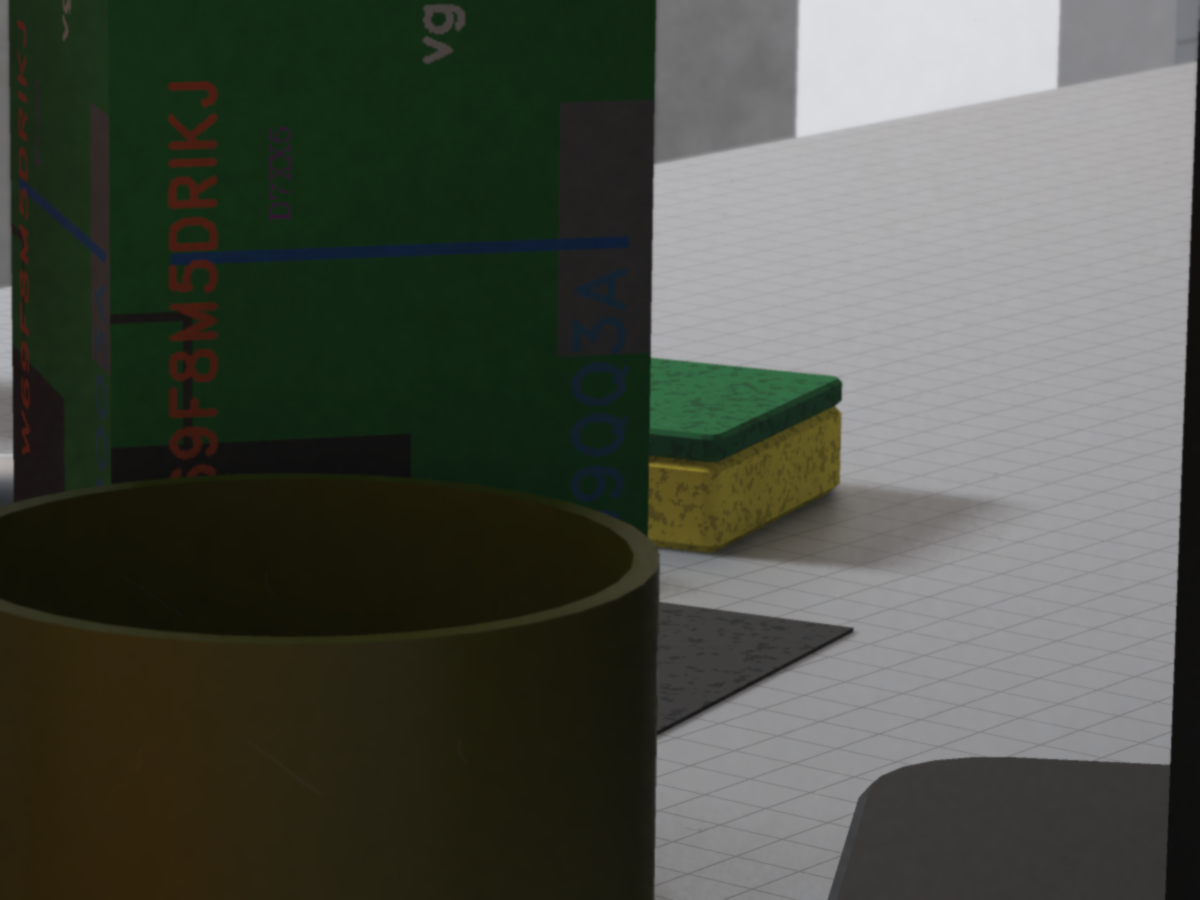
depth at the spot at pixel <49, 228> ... 67.1 centimetres
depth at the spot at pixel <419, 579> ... 63.4 centimetres
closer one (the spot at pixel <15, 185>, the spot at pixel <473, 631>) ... the spot at pixel <473, 631>
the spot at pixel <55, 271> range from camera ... 66.8 centimetres
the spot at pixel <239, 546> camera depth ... 63.4 centimetres
